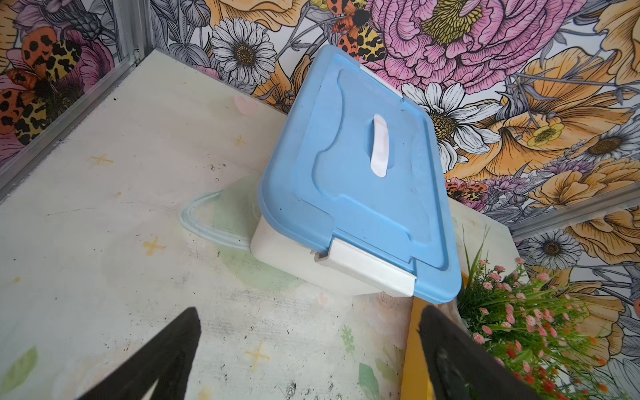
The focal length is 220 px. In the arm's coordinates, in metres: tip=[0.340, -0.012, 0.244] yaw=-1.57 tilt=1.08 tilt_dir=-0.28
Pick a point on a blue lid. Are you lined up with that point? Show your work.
Blue lid: pixel (323, 196)
Going straight down, the gripper lands at: (227, 332)
Error right in the image ≈ 0.043 m
Error up in the image ≈ 0.101 m
Image right, in the arm's axes = (cos(yaw), sin(yaw)) = (cos(-1.57), sin(-1.57)) = (0.001, -1.000)
Image up, in the arm's axes = (-sin(yaw), cos(yaw)) = (1.000, 0.001)
Move = error right * image right + error up * image up = 0.043 * (0.001, -1.000) + 0.101 * (1.000, 0.001) = (0.101, -0.043) m
Goal = tip + move = (0.340, -0.012) + (0.101, -0.043) = (0.441, -0.055) m
Length of the move = sqrt(0.101^2 + (-0.043)^2) = 0.110 m
Lined up (within 0.02 m)? 0.110 >= 0.02, so no
